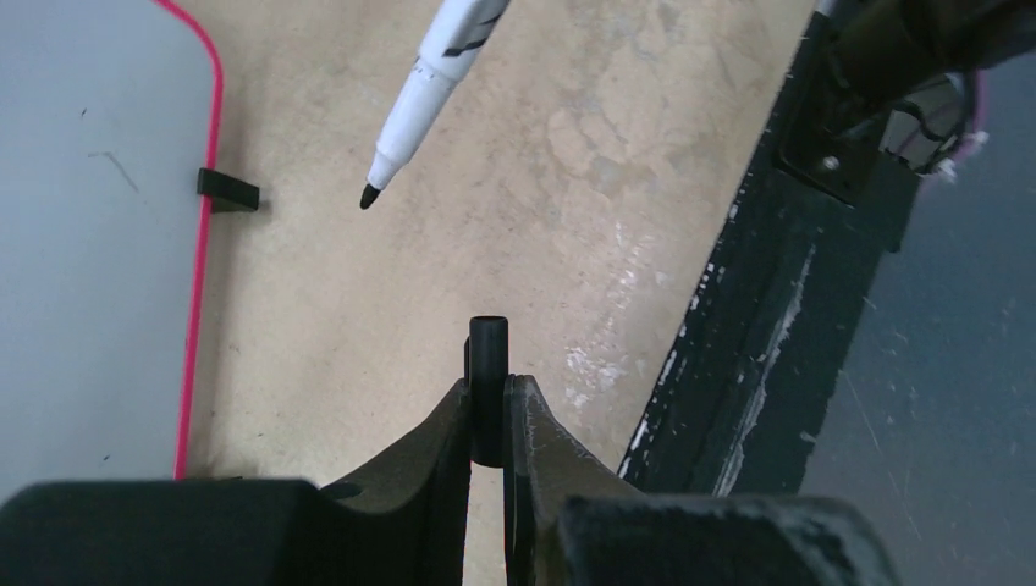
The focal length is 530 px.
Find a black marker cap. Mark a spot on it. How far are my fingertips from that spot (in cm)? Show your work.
Where the fingertips would meet: pixel (497, 384), depth ≈ 14.8 cm
Black marker cap: pixel (489, 366), depth ≈ 14.3 cm
Forward = object depth - fingertip depth = 14.3 - 14.8 = -0.5 cm
Right of the fingertips ≈ -0.2 cm
Down from the fingertips ≈ -0.5 cm
Total distance = sqrt(forward^2 + right^2 + down^2) = sqrt((-0.5)^2 + (-0.2)^2 + (-0.5)^2) = 0.7 cm
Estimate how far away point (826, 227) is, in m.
0.355
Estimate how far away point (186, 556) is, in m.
0.031
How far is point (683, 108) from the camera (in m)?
0.350
